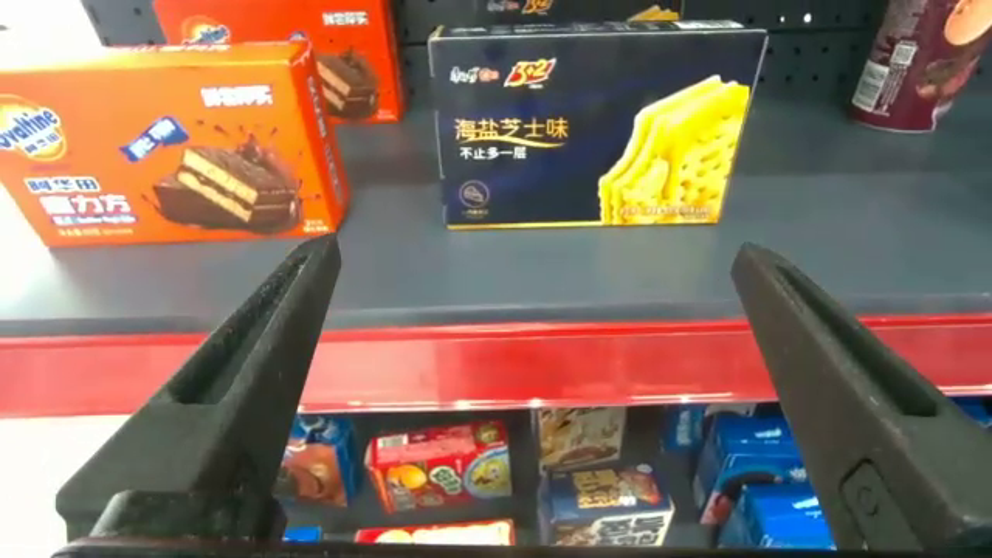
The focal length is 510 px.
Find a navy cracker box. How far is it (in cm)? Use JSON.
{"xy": [599, 127], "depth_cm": 26.0}
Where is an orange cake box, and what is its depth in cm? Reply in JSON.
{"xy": [171, 143], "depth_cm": 26.2}
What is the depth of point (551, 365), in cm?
24.4
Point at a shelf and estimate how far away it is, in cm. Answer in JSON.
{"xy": [513, 272], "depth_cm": 26.6}
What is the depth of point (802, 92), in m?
0.48
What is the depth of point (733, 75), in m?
0.25
